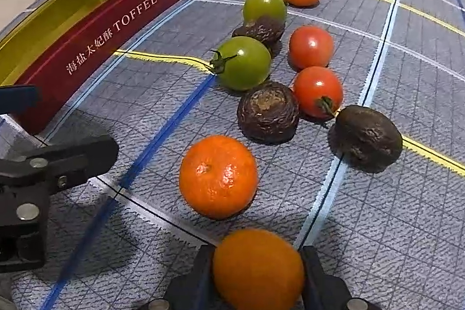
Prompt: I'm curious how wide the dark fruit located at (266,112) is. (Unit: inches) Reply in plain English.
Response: Around 1.3 inches across.

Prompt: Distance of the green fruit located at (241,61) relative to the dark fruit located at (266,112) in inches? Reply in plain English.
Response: The distance is about 1.5 inches.

